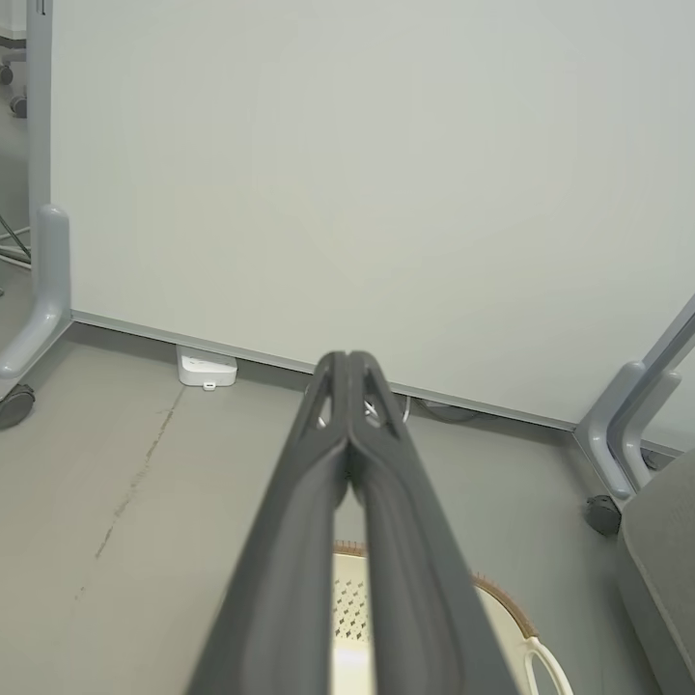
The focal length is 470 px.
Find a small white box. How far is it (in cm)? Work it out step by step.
Pixel: (208, 368)
Edges: (178, 364), (236, 377)
Size in pixels = sqrt((236 - 178)^2 + (377 - 364)^2) = 59 px
Physical size ≈ 9.5 cm
Depth = focal length * physical size / size in pixels = 470 * 9.5 / 59 = 75.7 cm
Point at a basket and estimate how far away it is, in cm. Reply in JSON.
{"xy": [525, 648], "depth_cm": 43.2}
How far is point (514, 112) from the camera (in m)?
0.592
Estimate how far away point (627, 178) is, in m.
0.641
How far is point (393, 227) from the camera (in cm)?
67.0
